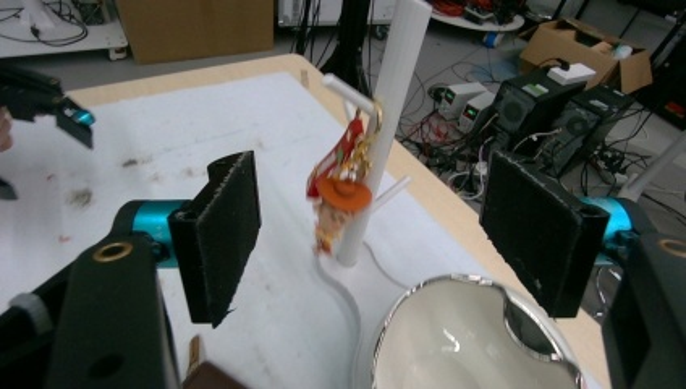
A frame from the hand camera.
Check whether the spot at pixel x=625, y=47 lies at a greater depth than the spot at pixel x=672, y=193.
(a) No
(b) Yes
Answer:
(b) Yes
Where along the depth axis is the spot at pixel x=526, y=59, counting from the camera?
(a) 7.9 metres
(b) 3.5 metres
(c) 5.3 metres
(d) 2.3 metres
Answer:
(d) 2.3 metres
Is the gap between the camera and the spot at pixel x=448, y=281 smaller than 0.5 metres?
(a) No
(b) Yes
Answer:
(b) Yes
